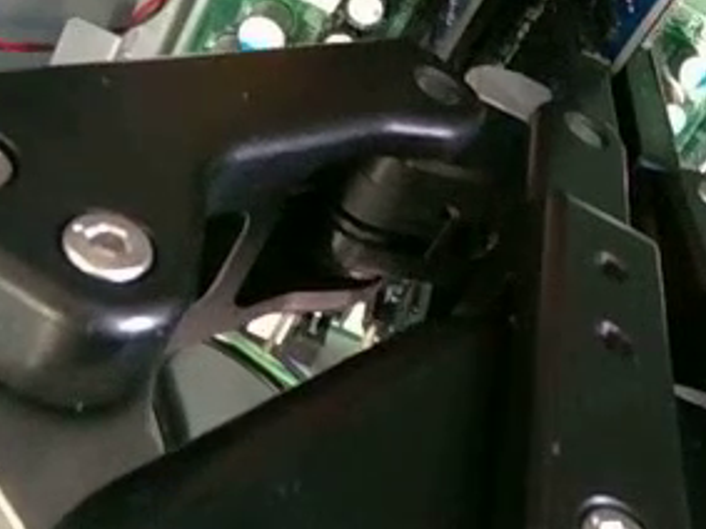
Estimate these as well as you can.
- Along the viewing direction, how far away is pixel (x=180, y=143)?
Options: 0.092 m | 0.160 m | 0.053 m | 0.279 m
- 0.092 m
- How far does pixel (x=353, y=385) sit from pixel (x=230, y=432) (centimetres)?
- 1.1 cm.
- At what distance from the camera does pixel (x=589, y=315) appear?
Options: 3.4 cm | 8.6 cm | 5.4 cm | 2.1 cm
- 8.6 cm
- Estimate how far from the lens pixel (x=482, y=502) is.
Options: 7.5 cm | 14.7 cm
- 7.5 cm
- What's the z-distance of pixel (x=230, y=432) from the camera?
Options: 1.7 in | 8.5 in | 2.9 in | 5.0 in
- 2.9 in
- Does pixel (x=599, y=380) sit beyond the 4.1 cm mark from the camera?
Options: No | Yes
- Yes
